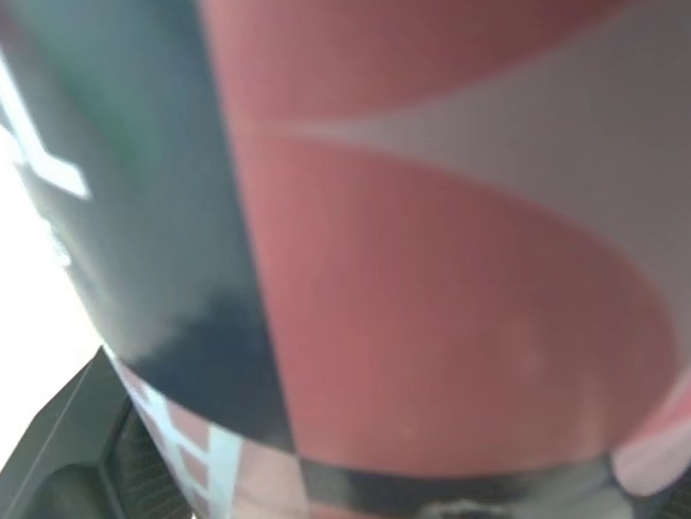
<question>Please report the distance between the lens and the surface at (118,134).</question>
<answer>0.044 m</answer>
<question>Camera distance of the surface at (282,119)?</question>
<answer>0.040 m</answer>
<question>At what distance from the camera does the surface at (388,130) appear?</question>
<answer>0.040 m</answer>
